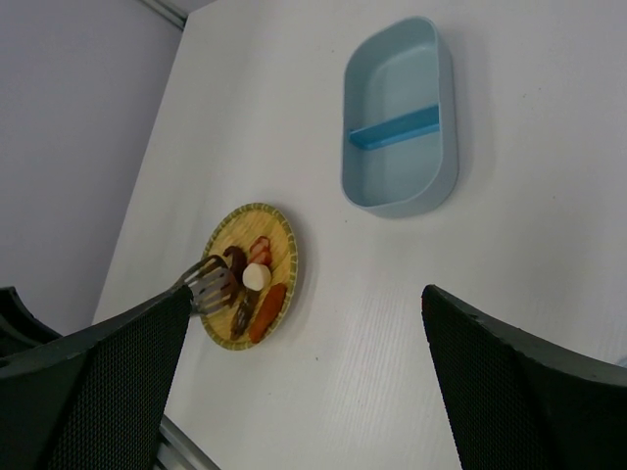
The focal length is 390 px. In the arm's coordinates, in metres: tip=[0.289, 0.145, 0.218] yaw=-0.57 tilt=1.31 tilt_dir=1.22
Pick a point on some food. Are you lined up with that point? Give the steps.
Food: pixel (272, 303)
Where the gripper would land if lowered straight down: (472, 335)
Gap right in the picture ≈ -0.193 m
Gap up in the picture ≈ 0.046 m
Picture right, in the arm's axes = (cos(yaw), sin(yaw)) = (cos(-0.57), sin(-0.57)) = (0.842, -0.540)
Picture up, in the arm's axes = (-sin(yaw), cos(yaw)) = (0.540, 0.842)
Move = gap right × picture right + gap up × picture up = -0.193 × (0.842, -0.540) + 0.046 × (0.540, 0.842) = (-0.138, 0.143) m
Target = tip + move = (0.289, 0.145) + (-0.138, 0.143) = (0.151, 0.288) m
Distance to move = √((-0.138)² + 0.143²) = 0.199 m
Lined up (within 0.02 m)? 0.199 ≥ 0.02, so no
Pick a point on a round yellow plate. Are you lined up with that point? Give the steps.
Round yellow plate: pixel (258, 219)
Where the gripper would land if lowered straight down: (472, 335)
Gap right in the picture ≈ -0.233 m
Gap up in the picture ≈ 0.156 m
Picture right, in the arm's axes = (cos(yaw), sin(yaw)) = (cos(-0.57), sin(-0.57)) = (0.842, -0.540)
Picture up, in the arm's axes = (-sin(yaw), cos(yaw)) = (0.540, 0.842)
Move = gap right × picture right + gap up × picture up = -0.233 × (0.842, -0.540) + 0.156 × (0.540, 0.842) = (-0.112, 0.257) m
Target = tip + move = (0.289, 0.145) + (-0.112, 0.257) = (0.177, 0.402) m
Distance to move = √((-0.112)² + 0.257²) = 0.280 m
Lined up (within 0.02 m)? 0.280 ≥ 0.02, so no
